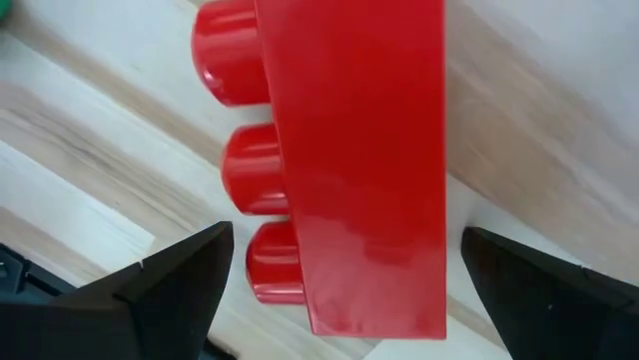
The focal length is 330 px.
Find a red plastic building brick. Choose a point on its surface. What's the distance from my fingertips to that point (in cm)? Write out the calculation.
Where the fingertips would meet: at (351, 236), depth ≈ 10.9 cm
Red plastic building brick: at (339, 159), depth ≈ 7.4 cm
Forward = object depth - fingertip depth = 7.4 - 10.9 = -3.5 cm
Right of the fingertips ≈ -0.6 cm
Down from the fingertips ≈ -2.3 cm
Straight-line distance = √(forward² + right² + down²) = √((-3.5)² + (-0.6)² + (-2.3)²) = 4.2 cm
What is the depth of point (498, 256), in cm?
8.8
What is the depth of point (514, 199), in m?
0.10
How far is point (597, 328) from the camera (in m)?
0.06
